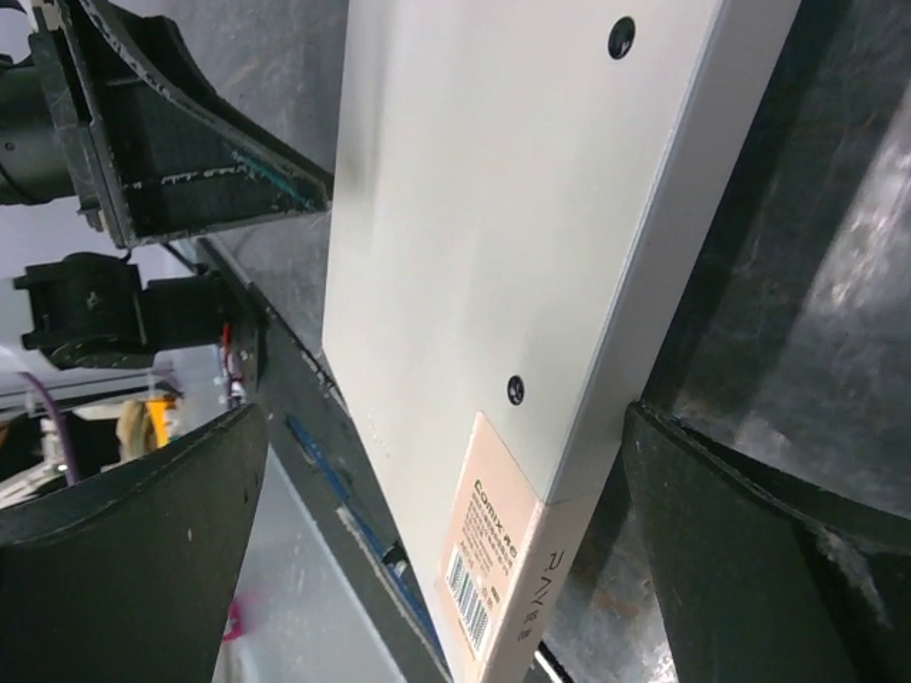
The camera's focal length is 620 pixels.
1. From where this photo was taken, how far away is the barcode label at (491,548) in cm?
18.3
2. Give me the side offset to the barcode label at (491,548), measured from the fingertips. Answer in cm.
1.5 to the right
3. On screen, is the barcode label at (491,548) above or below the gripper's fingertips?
below
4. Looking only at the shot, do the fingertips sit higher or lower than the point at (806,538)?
higher
